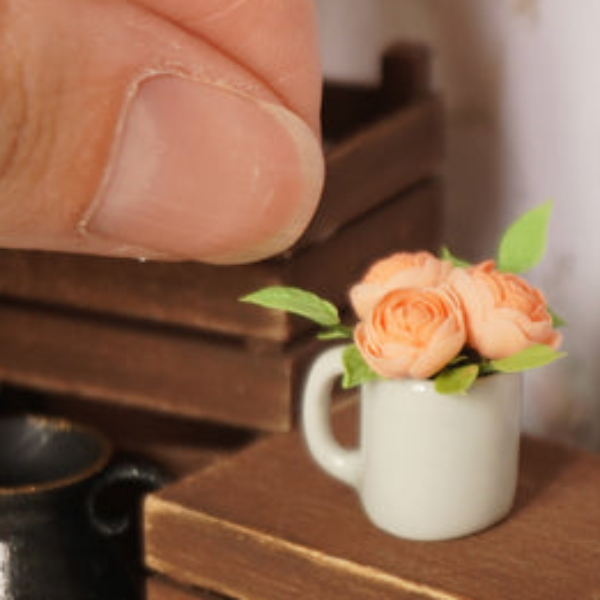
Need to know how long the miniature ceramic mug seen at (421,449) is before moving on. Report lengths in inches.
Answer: 0.6
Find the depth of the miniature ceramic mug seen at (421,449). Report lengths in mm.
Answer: 175
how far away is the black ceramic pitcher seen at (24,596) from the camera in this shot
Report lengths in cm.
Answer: 18.8
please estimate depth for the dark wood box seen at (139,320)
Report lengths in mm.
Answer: 202
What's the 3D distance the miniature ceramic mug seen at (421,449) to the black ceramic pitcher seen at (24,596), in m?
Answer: 0.031
